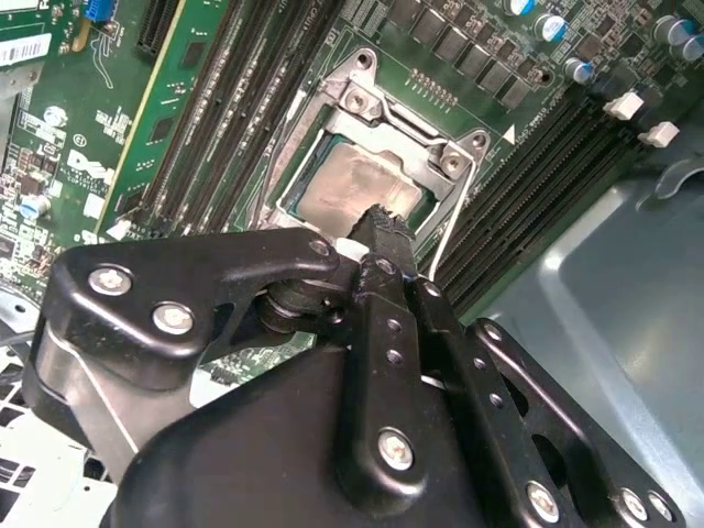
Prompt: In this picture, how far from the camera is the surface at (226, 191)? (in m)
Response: Approx. 0.19 meters

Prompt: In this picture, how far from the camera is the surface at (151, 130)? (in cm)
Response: Approx. 15 centimeters

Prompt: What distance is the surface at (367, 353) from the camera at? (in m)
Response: Approx. 0.08 meters

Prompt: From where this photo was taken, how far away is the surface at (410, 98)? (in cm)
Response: Approx. 17 centimeters

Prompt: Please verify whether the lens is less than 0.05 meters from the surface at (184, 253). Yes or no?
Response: No

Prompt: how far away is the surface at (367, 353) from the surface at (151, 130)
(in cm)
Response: Approx. 12 centimeters

